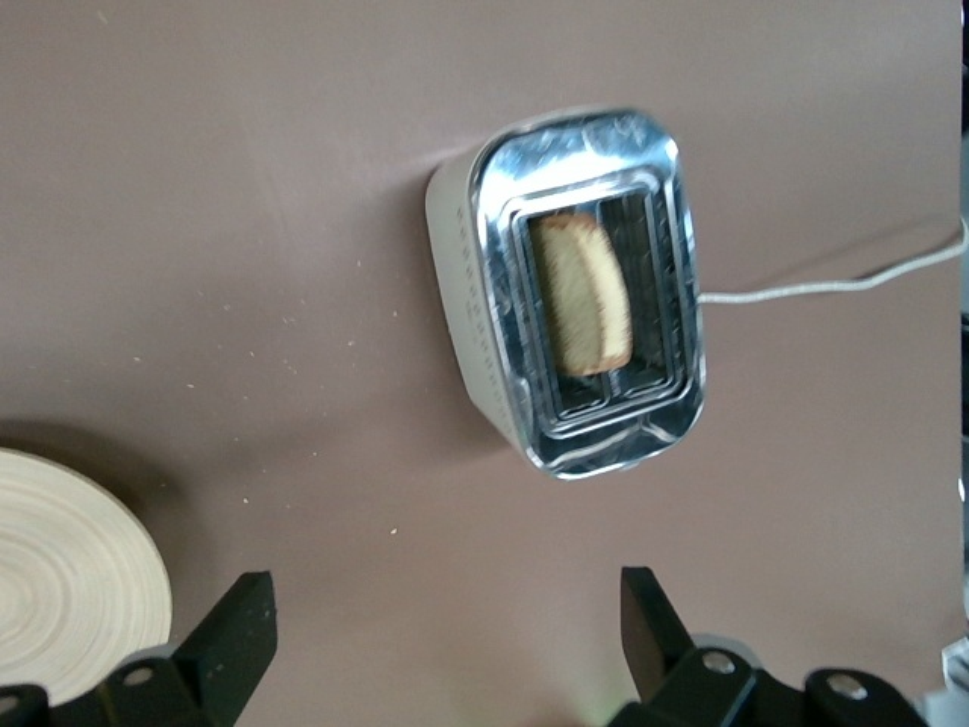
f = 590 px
lateral gap to the bread at pixel 583,296 ... Right: 7.2 cm.
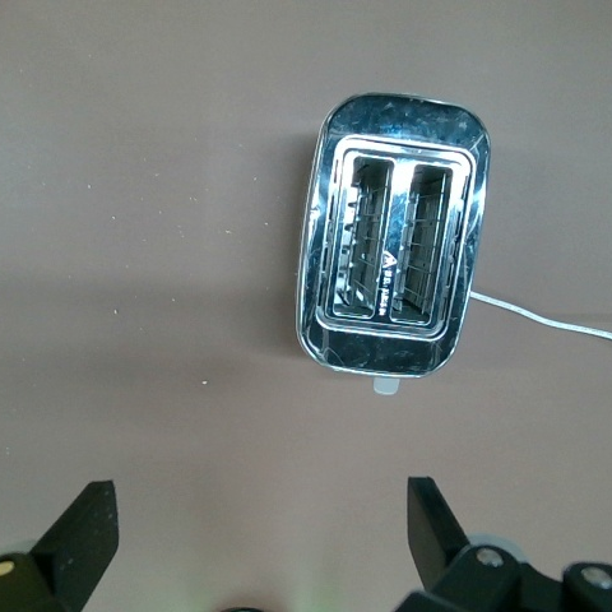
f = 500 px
lateral gap to the toaster at pixel 395,249 ... Right: 10.1 cm.
